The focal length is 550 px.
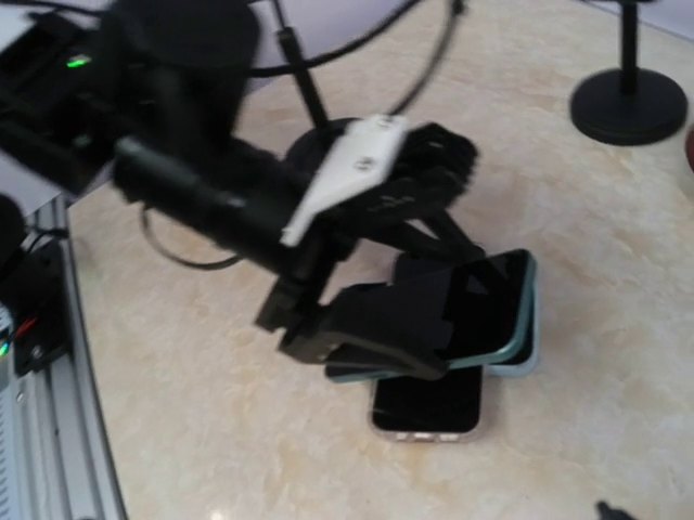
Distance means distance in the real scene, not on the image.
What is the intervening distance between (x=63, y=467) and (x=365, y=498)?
0.266 m

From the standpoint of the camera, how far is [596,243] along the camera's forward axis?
0.401 meters

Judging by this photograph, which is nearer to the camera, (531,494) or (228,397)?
(531,494)

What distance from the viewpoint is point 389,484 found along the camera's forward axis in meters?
0.331

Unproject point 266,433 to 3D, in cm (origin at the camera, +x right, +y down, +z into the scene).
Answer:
(-5.4, 12.4, 38.3)

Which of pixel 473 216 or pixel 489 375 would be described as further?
pixel 473 216

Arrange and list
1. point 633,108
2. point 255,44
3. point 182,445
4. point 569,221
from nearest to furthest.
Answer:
point 255,44
point 182,445
point 569,221
point 633,108

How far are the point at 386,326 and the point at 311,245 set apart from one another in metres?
0.053

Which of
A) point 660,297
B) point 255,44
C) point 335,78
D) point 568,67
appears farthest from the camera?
point 335,78

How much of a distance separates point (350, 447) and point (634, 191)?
30.3cm

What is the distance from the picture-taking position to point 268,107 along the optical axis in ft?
2.286

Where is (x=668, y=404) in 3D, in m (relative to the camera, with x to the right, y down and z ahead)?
(0.200, 0.088, 0.304)

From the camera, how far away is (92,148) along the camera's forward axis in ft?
0.860

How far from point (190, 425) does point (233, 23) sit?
304 millimetres

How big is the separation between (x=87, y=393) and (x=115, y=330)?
0.229 feet

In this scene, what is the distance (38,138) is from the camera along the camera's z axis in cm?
25.3

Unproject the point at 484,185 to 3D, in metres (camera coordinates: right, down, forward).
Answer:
(0.126, -0.066, 0.479)

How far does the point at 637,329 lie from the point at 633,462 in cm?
9.3

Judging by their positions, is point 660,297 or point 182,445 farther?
point 182,445

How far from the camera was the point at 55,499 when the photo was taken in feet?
1.295

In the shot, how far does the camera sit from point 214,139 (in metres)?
0.242

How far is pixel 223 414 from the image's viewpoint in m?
0.406

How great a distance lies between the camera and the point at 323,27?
0.775m
